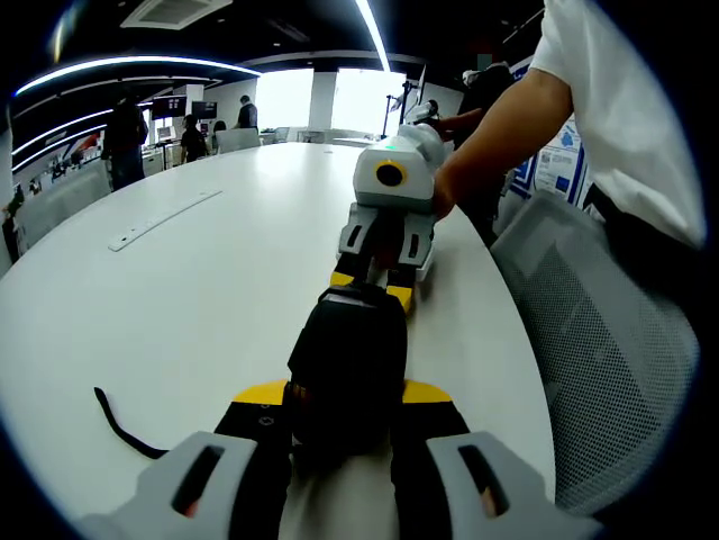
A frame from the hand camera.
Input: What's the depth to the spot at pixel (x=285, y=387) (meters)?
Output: 0.099 meters
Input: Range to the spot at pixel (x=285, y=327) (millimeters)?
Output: 186 millimeters
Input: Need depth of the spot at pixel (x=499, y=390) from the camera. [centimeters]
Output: 15.1 centimeters
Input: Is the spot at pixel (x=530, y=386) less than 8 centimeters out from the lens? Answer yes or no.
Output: no
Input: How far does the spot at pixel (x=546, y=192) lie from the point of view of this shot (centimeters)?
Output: 27.6 centimeters
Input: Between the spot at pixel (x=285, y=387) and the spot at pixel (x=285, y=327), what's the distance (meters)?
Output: 0.091 meters
